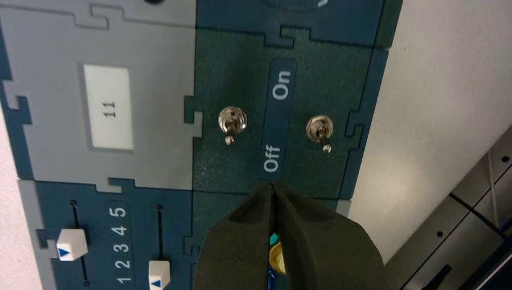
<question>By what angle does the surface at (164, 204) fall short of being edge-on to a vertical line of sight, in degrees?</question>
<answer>89</answer>
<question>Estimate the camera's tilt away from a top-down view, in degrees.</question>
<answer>20</answer>
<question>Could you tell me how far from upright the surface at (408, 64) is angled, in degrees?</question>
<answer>90</answer>
